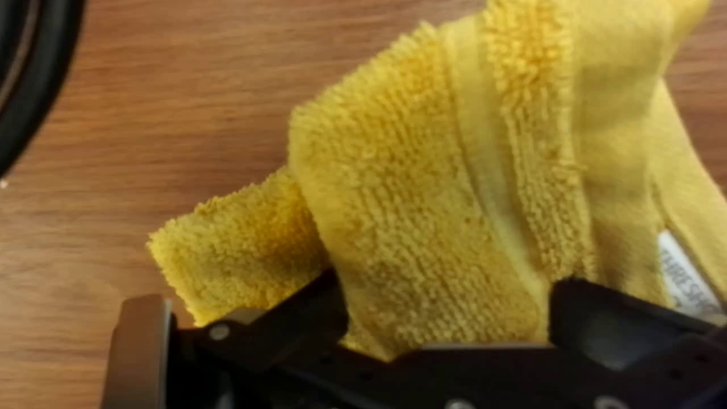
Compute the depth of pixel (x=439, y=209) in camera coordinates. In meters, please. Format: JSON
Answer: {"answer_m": 0.121}
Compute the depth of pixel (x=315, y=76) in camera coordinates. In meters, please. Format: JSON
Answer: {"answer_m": 0.136}
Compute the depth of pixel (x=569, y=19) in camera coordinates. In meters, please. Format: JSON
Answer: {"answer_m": 0.107}
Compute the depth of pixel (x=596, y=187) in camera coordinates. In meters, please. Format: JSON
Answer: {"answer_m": 0.120}
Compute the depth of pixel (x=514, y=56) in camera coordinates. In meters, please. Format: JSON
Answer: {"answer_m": 0.110}
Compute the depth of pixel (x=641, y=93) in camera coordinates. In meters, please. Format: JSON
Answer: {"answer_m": 0.113}
